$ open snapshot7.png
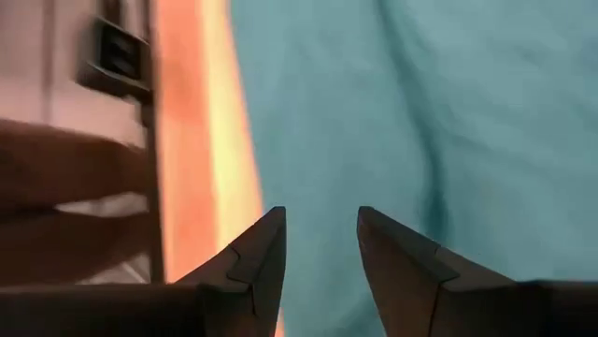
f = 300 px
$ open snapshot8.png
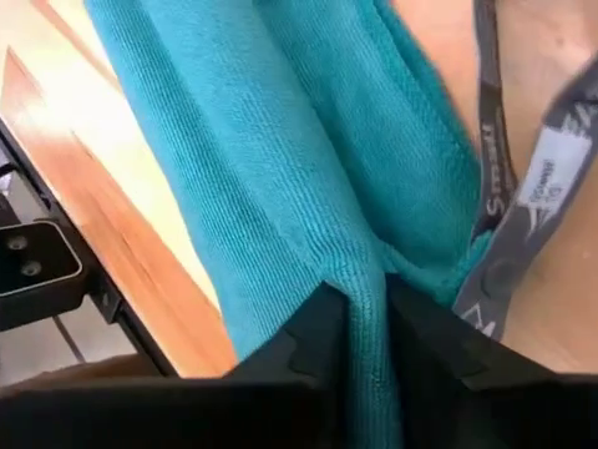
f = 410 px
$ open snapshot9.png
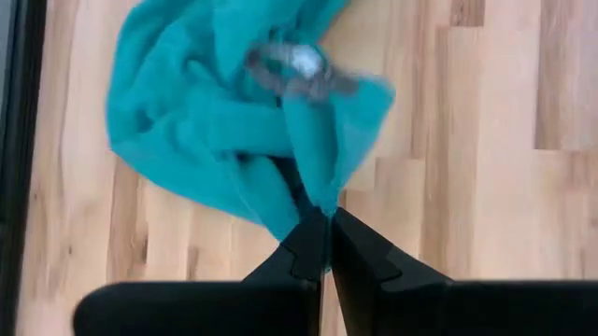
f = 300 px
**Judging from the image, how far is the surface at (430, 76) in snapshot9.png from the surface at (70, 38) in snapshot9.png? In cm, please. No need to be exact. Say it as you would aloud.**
Forty-one centimetres

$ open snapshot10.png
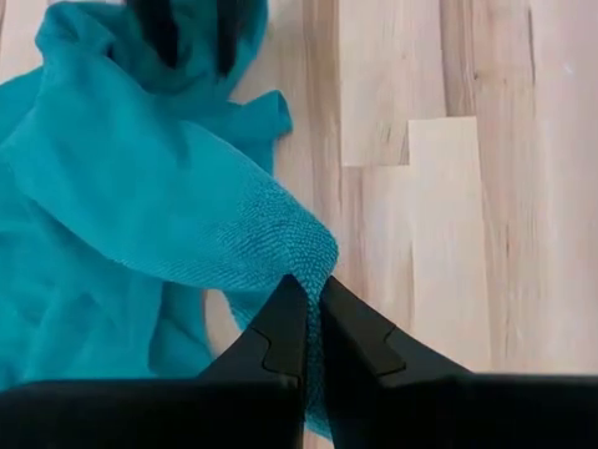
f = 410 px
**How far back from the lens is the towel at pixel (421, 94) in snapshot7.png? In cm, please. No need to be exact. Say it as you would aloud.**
Sixteen centimetres

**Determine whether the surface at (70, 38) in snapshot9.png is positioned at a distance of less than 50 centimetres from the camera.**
Yes

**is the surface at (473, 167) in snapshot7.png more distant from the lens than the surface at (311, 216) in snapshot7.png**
No

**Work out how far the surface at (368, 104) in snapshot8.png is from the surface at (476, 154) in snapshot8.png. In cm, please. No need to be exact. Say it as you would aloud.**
Four centimetres

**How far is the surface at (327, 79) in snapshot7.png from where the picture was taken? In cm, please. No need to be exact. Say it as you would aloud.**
Nineteen centimetres

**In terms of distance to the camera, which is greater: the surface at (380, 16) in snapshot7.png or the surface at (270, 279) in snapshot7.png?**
The surface at (380, 16) in snapshot7.png

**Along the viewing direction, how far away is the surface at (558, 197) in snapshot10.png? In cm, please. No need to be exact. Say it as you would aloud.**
Twenty-six centimetres

